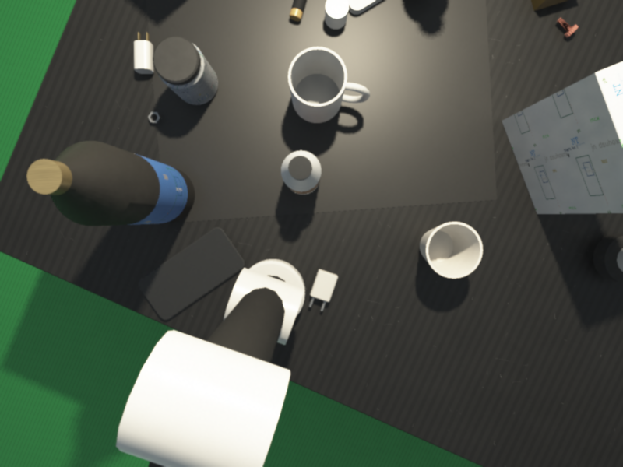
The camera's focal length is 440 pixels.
- How far is the jar located at (184, 70) to the cylinder located at (336, 13) in centimeters?
- My estimate is 23.7 centimetres.
- Identify the one closer to the camera: the point at (503, 232) or the point at (91, 358).
- I'd say the point at (503, 232).
- Estimate the true distance between the cup located at (452, 249) and the point at (91, 358). Answer in centimeters.
- Somewhere around 119.7 centimetres.
